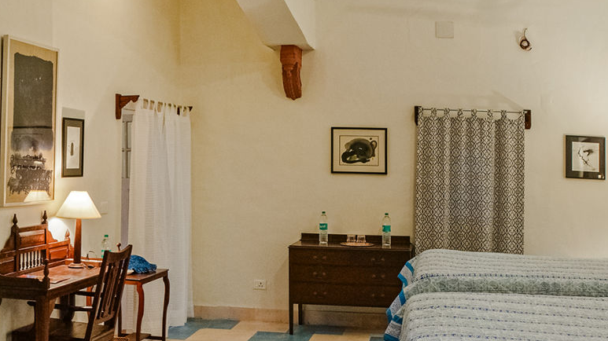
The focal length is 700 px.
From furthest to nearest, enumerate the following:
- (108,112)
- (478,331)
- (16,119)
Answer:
(108,112) > (16,119) > (478,331)

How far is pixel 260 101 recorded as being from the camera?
6.74 m

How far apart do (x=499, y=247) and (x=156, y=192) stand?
305 centimetres

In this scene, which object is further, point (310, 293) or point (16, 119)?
point (310, 293)

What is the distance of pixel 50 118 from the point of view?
4.87 m

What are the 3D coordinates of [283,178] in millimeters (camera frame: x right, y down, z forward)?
(-185, 87, 6699)

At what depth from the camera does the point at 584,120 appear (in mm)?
6232

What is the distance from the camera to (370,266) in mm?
6111

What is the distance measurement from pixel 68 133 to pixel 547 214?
4.10 m

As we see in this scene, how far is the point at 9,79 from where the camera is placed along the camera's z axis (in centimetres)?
447

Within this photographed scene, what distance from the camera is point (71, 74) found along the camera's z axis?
5.13m

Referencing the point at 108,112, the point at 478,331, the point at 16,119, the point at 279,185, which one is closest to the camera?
the point at 478,331

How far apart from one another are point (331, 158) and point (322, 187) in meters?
0.29

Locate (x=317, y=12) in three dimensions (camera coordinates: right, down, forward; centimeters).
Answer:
(14, -145, 662)

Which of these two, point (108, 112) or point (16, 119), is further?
point (108, 112)

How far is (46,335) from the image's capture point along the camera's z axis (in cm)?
412

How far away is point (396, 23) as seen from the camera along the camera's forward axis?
649 centimetres

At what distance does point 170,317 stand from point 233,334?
58 cm

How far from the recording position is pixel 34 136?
4710mm

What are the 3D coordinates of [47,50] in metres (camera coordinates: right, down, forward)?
(-1.68, -0.78, 4.84)

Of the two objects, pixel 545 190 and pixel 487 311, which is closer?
pixel 487 311

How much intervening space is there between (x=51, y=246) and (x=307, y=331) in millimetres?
2499

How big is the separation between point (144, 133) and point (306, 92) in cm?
159
